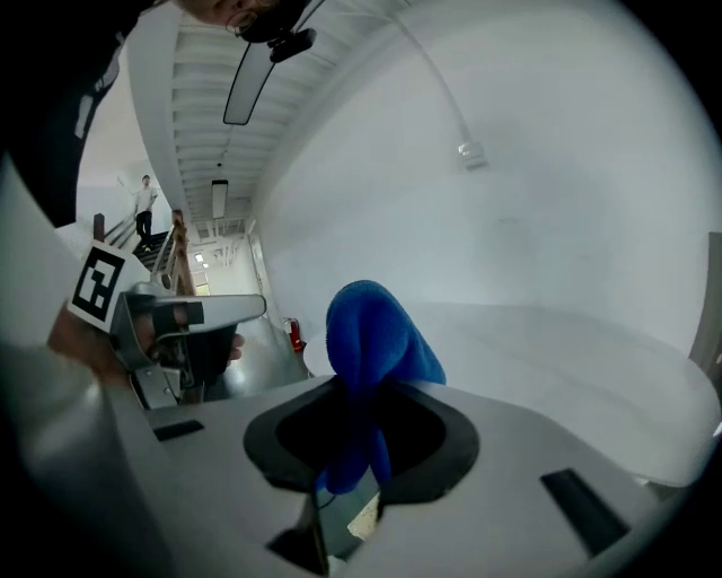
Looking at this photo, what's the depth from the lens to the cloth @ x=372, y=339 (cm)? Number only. 9.8
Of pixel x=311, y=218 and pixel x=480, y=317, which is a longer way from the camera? pixel x=311, y=218
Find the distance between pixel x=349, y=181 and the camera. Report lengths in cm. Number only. 89.7
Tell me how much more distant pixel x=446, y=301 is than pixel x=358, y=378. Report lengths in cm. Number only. 59.3
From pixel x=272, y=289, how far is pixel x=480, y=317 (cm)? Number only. 276.3
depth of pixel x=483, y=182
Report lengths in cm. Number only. 46.4
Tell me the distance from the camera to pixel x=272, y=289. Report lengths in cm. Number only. 256.4
